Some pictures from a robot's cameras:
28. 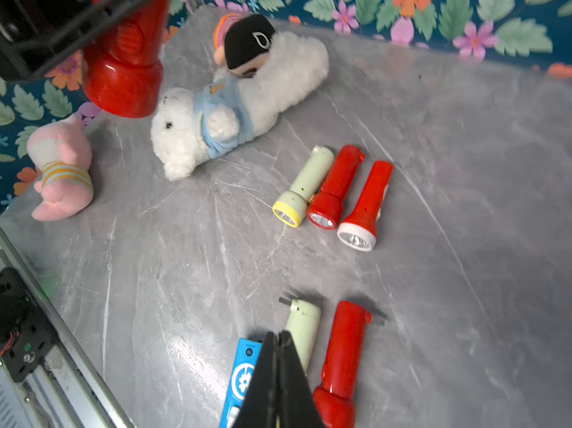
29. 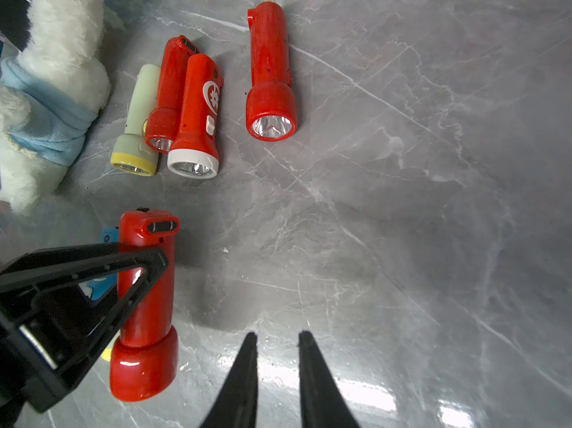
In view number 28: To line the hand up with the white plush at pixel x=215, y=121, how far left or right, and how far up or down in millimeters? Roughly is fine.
left: 76 millimetres, up: 43 millimetres
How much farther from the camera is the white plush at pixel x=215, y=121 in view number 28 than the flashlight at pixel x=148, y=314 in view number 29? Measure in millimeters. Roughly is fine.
147 millimetres
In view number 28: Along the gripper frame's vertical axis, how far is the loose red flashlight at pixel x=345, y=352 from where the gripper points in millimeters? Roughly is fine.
down: 153 millimetres
